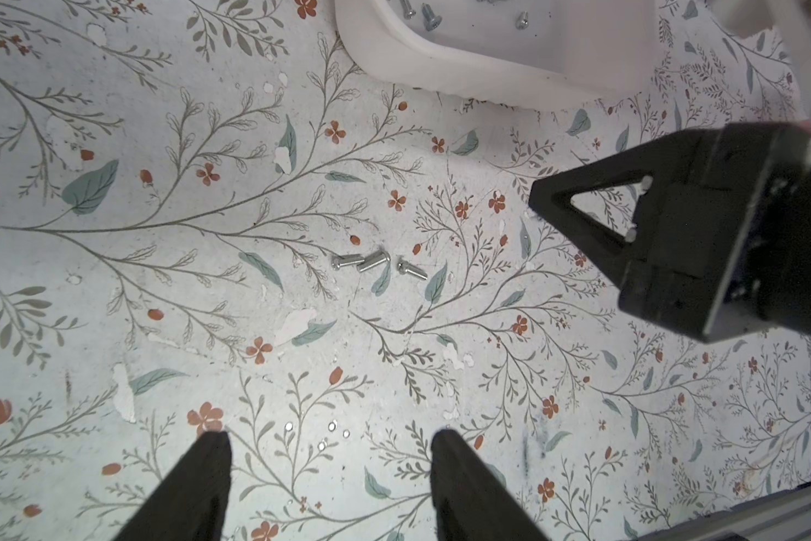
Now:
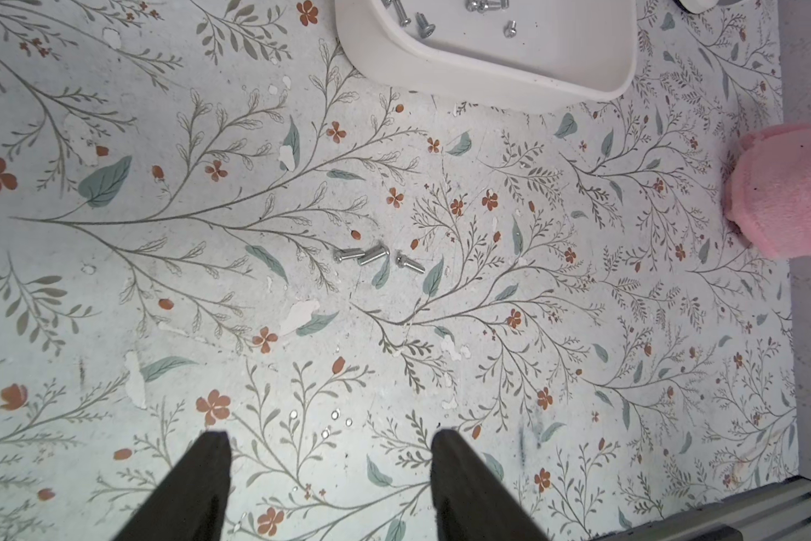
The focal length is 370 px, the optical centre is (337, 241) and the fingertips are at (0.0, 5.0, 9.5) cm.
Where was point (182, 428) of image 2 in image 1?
[173, 442]
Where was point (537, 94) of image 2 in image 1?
[549, 89]
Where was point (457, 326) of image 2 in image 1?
[460, 334]
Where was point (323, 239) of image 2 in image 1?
[320, 245]
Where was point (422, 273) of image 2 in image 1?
[424, 280]
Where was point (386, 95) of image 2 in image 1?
[388, 92]
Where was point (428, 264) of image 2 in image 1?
[431, 270]
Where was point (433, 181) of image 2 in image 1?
[437, 182]
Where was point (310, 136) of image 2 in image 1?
[308, 137]
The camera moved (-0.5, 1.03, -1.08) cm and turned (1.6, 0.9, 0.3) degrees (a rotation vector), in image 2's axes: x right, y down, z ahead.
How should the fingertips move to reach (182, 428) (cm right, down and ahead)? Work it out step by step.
In image 1: (173, 442)
Lens distortion: small
Corrected for the turn = (173, 442) rotated by (-1.6, -0.9, -0.3) degrees = (164, 458)
Shift in y = 458 - 428 = 30 px
Pixels from centre = 458 - 241 = 217 px
Depth = (focal length * move down - pixels from centre * move ahead) / shift = (370 * 1.03 - 217 * (-1.08)) / 30 = (381.1 - (-234.36)) / 30 = 615.46 / 30 = 20.5 cm
Right of the camera ~ -8.5 cm
Down from the camera ~ 9.7 cm
From the fingertips = (right, down, depth) - fingertips = (-8.5, 9.7, 20.5) - (0.0, 5.0, 9.5) = (-8.5, 4.7, 11.0) cm
Between the fingers? no
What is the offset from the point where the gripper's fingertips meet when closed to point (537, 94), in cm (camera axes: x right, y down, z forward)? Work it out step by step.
In image 1: (549, 89)
Lens distortion: small
Corrected for the turn = (549, 89) rotated by (-1.6, -0.9, -0.3) degrees = (538, 101)
Shift in y = 101 - 94 = 7 px, too small to triangulate
Depth ~ 25.8 cm
Right of the camera ~ 14.1 cm
Down from the camera ~ -9.7 cm
From the fingertips = (right, down, depth) - fingertips = (14.1, -9.7, 25.8) - (0.0, 5.0, 9.5) = (14.1, -14.7, 16.3) cm
Between the fingers? no
